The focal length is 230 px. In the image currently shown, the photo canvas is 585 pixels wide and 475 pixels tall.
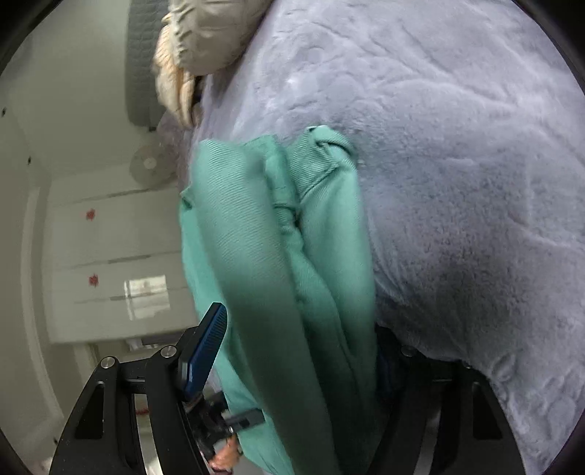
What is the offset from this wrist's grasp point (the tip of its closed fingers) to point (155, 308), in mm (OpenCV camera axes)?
(-1103, 446, 1402)

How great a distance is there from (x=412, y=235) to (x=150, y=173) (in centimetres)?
207.3

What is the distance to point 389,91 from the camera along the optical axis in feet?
0.216

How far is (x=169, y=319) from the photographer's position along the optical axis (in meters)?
1.580

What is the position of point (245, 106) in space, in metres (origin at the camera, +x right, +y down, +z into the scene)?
(-0.052, -0.158, 0.210)

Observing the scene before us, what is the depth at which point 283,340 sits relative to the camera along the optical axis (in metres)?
0.082

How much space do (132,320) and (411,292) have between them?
6.451 ft

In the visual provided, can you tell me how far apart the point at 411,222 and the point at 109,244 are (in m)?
1.984

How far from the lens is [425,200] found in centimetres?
6.5

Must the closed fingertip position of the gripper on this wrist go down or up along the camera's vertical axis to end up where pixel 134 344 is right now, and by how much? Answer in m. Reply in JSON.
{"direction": "down", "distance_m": 0.759}

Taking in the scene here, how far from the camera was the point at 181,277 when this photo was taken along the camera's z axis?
1.669m

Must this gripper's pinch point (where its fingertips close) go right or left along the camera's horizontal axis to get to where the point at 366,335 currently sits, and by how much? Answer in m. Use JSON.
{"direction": "right", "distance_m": 0.030}

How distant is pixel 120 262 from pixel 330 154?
1.921 metres

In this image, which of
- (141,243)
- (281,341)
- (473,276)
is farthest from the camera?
(141,243)

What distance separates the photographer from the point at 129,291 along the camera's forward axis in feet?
4.677

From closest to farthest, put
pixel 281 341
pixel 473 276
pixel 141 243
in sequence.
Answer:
pixel 473 276 → pixel 281 341 → pixel 141 243

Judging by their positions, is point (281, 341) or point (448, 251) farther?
point (281, 341)

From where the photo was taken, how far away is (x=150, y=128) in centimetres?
138.4

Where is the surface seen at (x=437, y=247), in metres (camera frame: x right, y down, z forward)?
(0.049, 0.000, 0.063)

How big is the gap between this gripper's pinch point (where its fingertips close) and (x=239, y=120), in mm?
223

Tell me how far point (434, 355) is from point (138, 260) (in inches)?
76.26

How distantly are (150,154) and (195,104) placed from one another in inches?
57.92

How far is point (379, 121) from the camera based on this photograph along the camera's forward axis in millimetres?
74

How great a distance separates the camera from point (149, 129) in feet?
4.656

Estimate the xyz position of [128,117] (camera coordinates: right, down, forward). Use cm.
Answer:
(-126.9, -102.6, 116.7)

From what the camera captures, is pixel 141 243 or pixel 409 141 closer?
pixel 409 141

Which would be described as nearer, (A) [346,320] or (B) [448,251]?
(B) [448,251]
